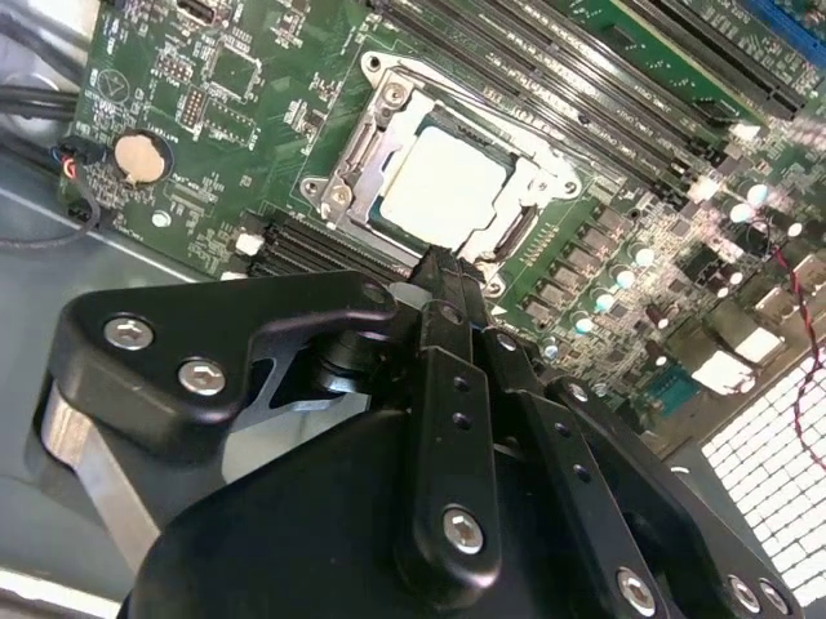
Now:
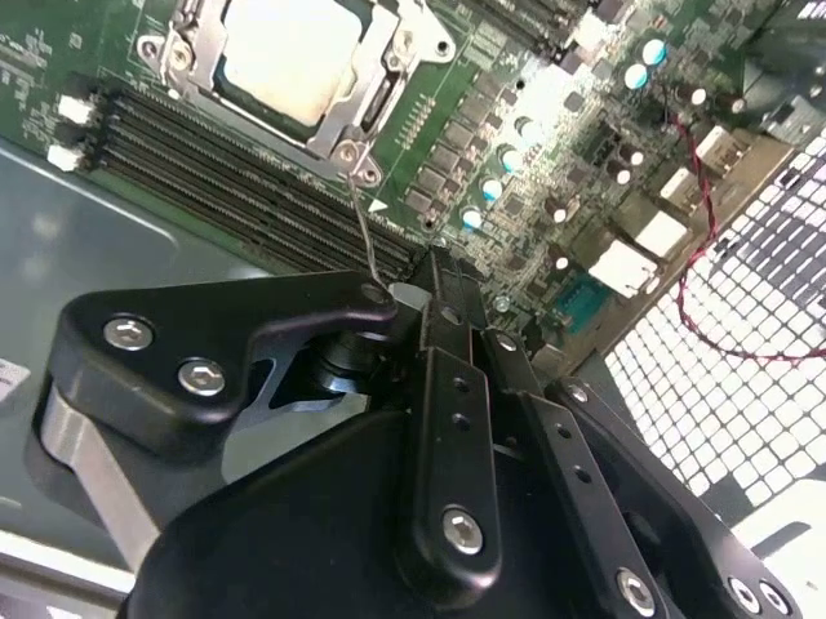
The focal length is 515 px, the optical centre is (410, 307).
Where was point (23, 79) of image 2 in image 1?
[195, 211]
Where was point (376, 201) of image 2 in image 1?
[497, 307]
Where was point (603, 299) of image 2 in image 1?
[695, 390]
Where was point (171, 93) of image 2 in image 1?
[327, 224]
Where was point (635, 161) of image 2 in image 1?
[735, 280]
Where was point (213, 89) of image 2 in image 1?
[367, 222]
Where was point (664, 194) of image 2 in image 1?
[758, 306]
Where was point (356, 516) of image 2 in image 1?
on the gripper
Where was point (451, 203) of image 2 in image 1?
[563, 308]
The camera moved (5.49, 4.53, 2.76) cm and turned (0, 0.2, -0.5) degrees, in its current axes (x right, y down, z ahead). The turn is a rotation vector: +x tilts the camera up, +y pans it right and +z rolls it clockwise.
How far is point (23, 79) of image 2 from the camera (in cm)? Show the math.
Match in image 1: (195, 211)
Lens distortion: small
Without the rotation = (195, 211) rotated by (0, -0.2, 0.5) degrees = (194, 209)
Parallax in x = 194 - 23 = 171 px
Pixels from centre = 194 - 410 = -216 px
Depth = (focal length × move right - pixels from centre × move ahead) / parallax = (515 × 5.49 - (-216) × 2.76) / 171 = (2827.35 - (-596.16)) / 171 = 3423.51 / 171 = 20.0 cm
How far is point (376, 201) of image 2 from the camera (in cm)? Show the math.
Match in image 1: (497, 307)
Lens distortion: small
Without the rotation = (497, 307) rotated by (0, -0.2, 0.5) degrees = (495, 308)
Parallax in x = 495 - 376 = 119 px
Pixels from centre = 495 - 410 = 85 px
Depth = (focal length × move right - pixels from centre × move ahead) / parallax = (515 × 5.49 - 85 × 2.76) / 119 = (2827.35 - 234.6) / 119 = 2592.75 / 119 = 21.8 cm
